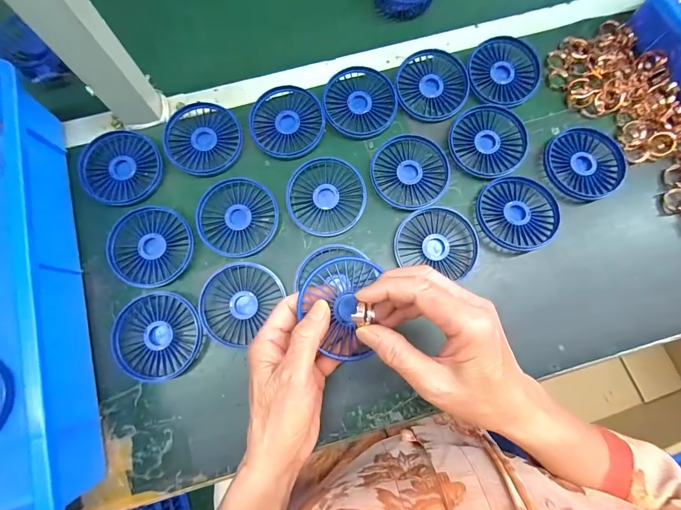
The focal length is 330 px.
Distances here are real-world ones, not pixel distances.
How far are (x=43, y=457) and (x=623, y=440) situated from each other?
0.45 m

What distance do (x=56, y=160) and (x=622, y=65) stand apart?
67.8cm

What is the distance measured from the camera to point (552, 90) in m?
0.41

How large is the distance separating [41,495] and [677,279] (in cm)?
61.8

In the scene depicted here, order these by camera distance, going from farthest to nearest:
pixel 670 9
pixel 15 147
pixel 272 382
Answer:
pixel 670 9 > pixel 15 147 > pixel 272 382

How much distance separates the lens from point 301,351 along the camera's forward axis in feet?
0.79

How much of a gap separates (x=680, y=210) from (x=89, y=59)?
629 millimetres

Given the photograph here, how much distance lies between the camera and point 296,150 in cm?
38.3

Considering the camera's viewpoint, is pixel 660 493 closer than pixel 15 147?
Yes

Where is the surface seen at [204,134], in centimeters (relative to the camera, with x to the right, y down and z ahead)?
(-15.9, -14.2, 38.4)

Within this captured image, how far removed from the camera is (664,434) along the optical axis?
0.72 metres

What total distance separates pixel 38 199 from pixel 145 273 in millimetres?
117

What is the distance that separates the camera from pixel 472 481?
0.21 metres

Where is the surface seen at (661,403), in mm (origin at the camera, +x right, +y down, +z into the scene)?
(697, 322, 712)

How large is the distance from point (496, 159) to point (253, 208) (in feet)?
0.93

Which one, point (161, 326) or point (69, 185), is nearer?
point (161, 326)

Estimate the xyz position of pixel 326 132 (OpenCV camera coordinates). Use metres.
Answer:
(-0.017, -0.149, 0.399)

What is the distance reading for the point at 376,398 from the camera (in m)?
0.33

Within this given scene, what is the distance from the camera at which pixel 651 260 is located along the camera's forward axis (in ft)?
1.21

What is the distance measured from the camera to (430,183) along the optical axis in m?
0.37

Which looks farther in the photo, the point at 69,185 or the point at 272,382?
the point at 69,185

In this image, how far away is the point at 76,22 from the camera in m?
0.28

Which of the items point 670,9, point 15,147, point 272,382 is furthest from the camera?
point 670,9
